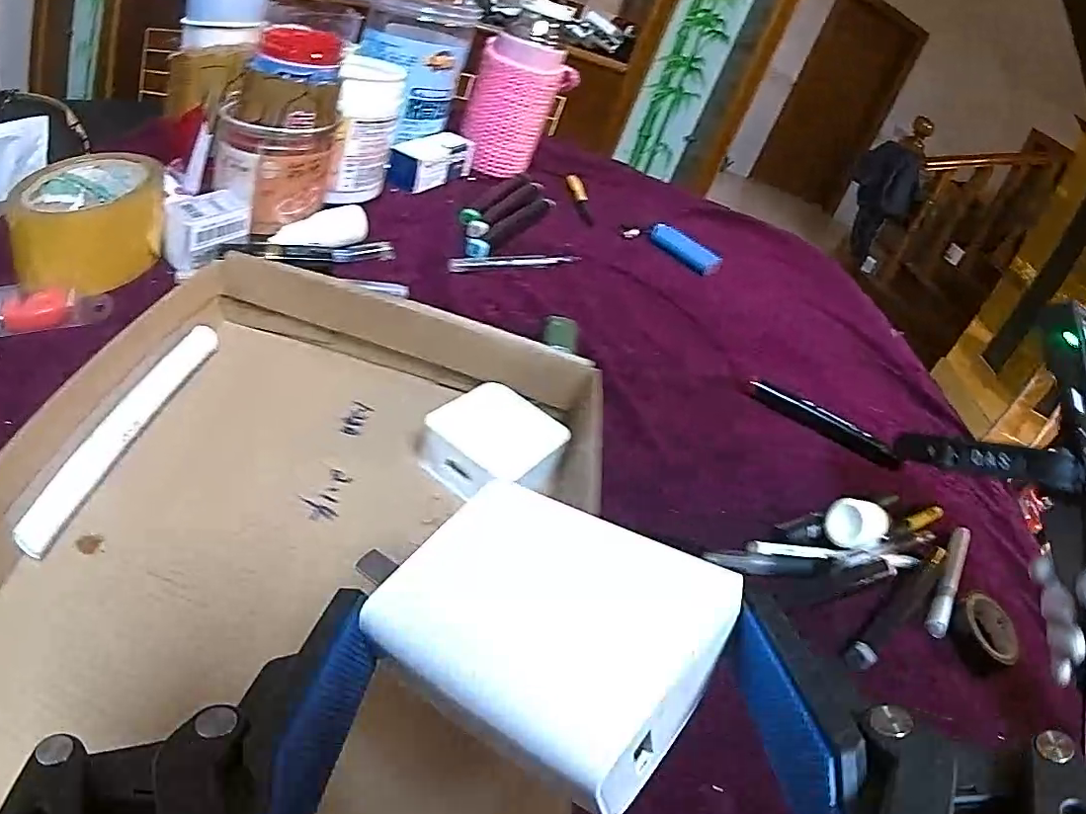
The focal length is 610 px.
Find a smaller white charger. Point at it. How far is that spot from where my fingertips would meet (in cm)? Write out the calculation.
Where the fingertips would meet: at (551, 593), depth ≈ 13.1 cm
Smaller white charger: at (494, 442), depth ≈ 25.1 cm
Ahead = object depth - fingertip depth = 25.1 - 13.1 = 12.0 cm
Right of the fingertips ≈ -2.4 cm
Down from the fingertips ≈ -3.2 cm
Straight-line distance = √(ahead² + right² + down²) = √(12.0² + (-2.4)² + (-3.2)²) = 12.6 cm
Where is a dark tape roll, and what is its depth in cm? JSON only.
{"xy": [987, 632], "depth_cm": 30.5}
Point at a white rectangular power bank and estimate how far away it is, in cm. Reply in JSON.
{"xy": [556, 638], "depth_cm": 9.5}
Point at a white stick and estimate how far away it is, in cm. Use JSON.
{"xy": [113, 433], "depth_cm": 20.0}
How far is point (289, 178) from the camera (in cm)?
33.1
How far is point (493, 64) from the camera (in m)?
0.484
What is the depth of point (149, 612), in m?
0.167
